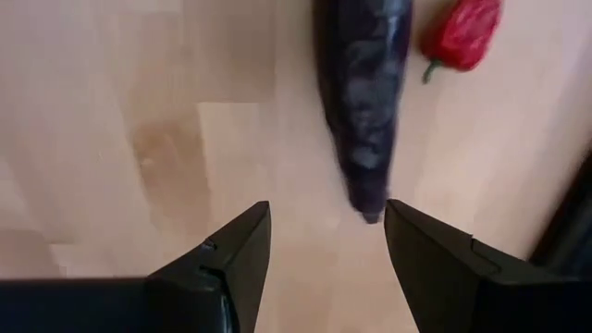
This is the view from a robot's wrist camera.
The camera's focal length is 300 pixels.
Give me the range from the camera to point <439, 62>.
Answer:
14.5 centimeters
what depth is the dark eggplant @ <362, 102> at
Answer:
13.7 centimeters
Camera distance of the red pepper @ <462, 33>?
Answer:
13.4 centimeters
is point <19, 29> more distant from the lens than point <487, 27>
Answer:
Yep
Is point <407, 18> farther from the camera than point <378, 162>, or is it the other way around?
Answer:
Point <378, 162>
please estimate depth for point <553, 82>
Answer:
16.4 centimeters
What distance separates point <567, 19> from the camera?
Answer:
14.9 centimeters
